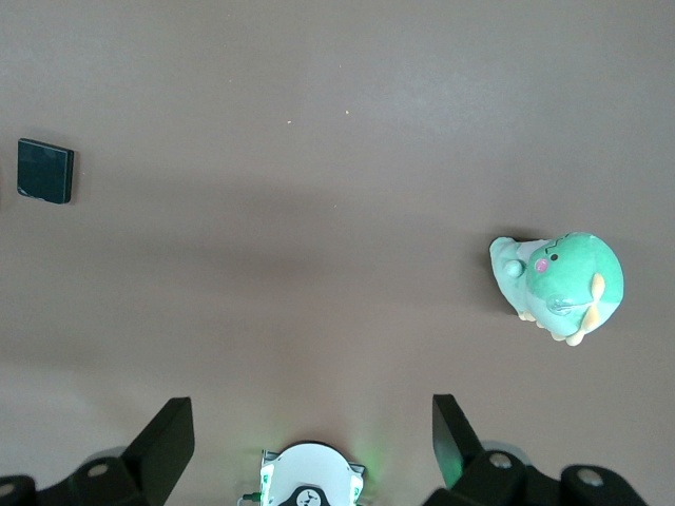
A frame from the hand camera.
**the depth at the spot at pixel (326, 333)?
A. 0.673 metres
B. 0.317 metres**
A

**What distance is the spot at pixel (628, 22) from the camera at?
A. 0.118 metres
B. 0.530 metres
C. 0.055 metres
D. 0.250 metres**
B

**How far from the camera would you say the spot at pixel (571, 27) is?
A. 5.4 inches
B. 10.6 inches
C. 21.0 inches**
C

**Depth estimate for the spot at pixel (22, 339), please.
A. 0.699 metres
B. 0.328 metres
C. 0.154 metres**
A

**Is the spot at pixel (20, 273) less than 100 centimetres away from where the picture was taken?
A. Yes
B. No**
A

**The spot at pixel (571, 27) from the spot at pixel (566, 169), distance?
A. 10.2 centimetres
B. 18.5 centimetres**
B

